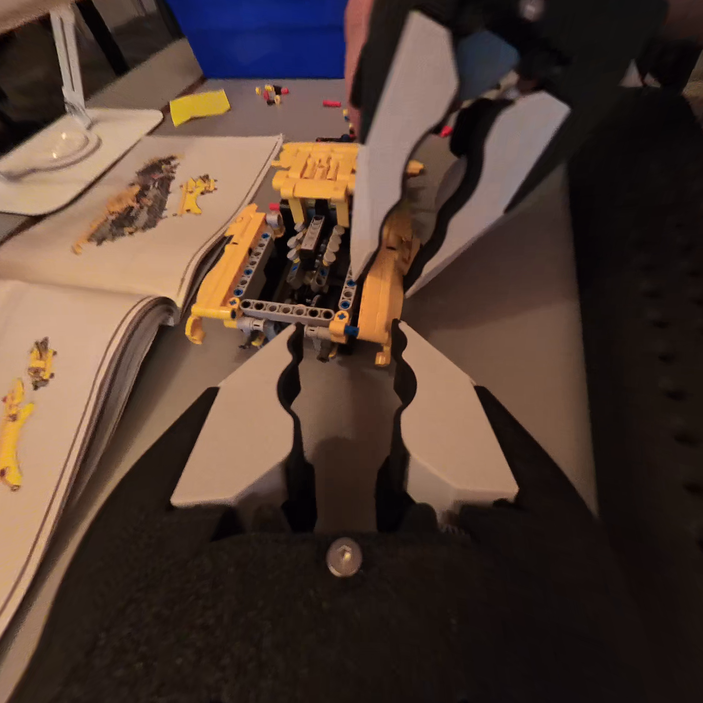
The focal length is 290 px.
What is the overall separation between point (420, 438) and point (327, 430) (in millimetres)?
103

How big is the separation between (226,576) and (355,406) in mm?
131

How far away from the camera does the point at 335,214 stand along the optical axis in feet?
0.631

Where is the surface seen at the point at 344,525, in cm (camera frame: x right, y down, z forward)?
(-0.4, 8.7, 14.7)

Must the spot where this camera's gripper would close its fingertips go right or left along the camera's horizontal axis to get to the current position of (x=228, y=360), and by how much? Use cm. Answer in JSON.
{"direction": "left", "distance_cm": 8.4}

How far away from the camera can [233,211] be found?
28.0cm

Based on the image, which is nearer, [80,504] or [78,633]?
[78,633]

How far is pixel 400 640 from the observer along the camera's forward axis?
41 mm

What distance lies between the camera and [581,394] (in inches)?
6.61

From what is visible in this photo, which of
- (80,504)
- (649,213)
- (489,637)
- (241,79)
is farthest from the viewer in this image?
(241,79)

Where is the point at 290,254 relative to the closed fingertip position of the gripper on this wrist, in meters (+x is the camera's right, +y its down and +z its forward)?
(-0.039, -0.047, 0.035)

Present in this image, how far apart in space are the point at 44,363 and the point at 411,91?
253mm

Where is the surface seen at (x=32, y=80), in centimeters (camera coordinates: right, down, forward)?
(-241.4, -205.6, 223.4)

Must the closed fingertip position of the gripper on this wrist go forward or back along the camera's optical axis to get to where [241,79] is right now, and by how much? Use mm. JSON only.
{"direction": "forward", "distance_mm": 296}

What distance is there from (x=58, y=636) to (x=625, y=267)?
0.274 metres

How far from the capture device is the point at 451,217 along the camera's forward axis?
0.137 m

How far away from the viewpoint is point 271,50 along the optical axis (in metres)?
0.407

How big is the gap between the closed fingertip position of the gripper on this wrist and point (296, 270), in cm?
5.9

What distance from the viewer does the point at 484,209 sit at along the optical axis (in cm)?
13.5

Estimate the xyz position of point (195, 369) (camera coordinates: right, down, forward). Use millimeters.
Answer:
(-106, 12, 200)

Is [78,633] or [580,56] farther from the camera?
[580,56]

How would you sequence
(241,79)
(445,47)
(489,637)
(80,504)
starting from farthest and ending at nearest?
1. (241,79)
2. (80,504)
3. (445,47)
4. (489,637)

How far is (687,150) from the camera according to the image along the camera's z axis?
0.235 meters

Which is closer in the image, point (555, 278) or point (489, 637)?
point (489, 637)

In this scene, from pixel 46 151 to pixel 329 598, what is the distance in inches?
22.51

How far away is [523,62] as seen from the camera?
4.39 inches

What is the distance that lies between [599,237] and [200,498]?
0.274 meters
